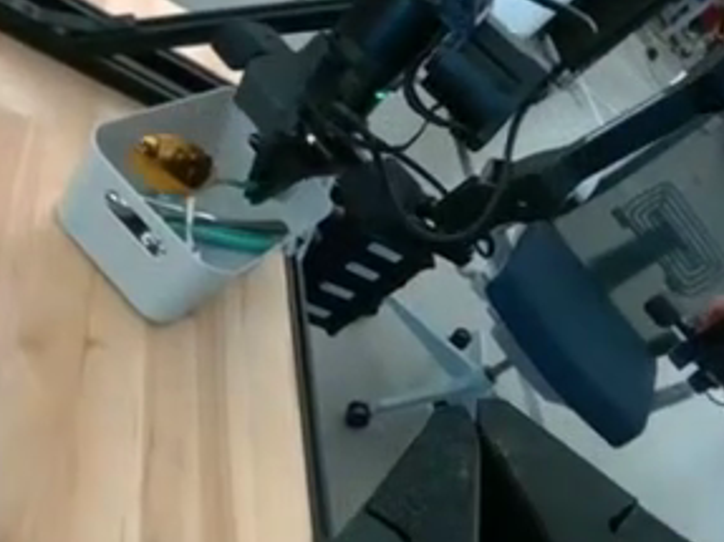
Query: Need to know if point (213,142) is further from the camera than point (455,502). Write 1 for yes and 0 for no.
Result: 1
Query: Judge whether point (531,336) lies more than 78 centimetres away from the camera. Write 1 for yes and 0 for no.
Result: 1
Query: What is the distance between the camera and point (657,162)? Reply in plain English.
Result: Roughly 199.7 centimetres.
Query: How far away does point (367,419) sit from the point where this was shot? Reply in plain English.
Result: Somewhere near 199.9 centimetres.
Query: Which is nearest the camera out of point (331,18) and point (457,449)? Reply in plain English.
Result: Looks like point (457,449).
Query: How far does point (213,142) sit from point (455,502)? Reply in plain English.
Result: About 67.5 centimetres.
